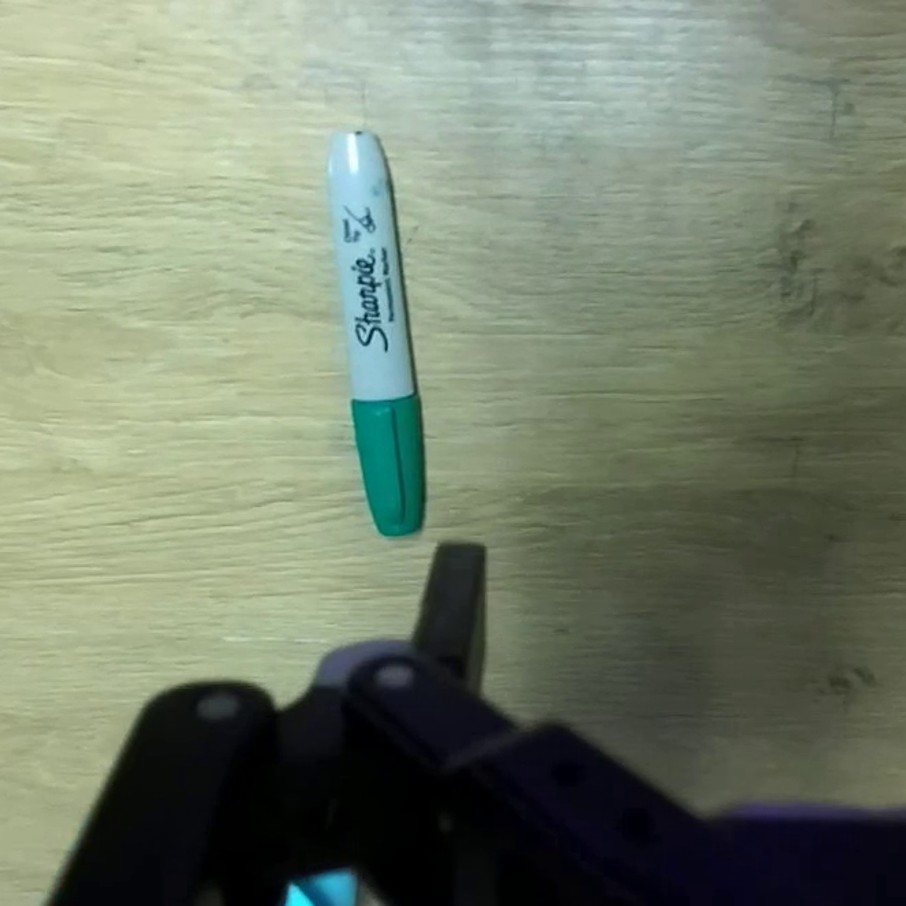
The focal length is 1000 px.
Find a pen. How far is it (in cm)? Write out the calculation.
Location: (364, 223)
Endpoints: (355, 131), (399, 535)
Size in pixels = sqrt((399 - 355)**2 + (535 - 131)**2) = 406 px
Actual size ~ 13.9 cm
Distance from the camera = focal length * actual size / size in pixels = 1000 * 13.9 / 406 = 34.2 cm
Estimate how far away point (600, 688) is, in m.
0.40
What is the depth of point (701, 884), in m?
0.08
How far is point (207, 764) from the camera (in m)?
0.10
